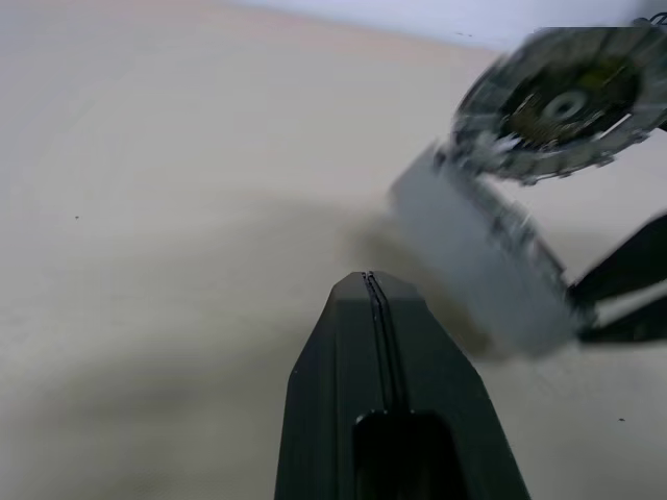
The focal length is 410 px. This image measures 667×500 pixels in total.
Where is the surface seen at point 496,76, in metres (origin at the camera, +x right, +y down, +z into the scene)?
(0.048, -0.052, 0.119)

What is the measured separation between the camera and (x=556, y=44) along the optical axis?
4.34 inches

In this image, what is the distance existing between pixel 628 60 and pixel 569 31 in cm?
2.1

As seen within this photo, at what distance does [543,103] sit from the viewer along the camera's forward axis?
124 millimetres

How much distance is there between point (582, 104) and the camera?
0.409 ft

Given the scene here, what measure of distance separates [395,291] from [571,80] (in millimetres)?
91

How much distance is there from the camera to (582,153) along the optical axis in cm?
13.5

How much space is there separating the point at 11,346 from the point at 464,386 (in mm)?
145

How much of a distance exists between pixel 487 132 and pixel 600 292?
0.064 meters

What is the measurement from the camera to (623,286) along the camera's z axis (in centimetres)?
13.1

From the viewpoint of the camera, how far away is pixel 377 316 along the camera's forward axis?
0.236ft

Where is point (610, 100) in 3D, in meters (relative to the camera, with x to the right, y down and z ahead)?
(0.084, -0.046, 0.123)

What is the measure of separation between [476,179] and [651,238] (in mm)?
57

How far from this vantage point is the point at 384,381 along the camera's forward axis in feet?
0.201

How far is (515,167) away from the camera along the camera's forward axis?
0.138 m

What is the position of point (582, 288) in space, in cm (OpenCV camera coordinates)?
(8.2, 1.2, 13.4)

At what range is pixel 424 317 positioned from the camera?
71mm

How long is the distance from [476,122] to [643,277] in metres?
0.073
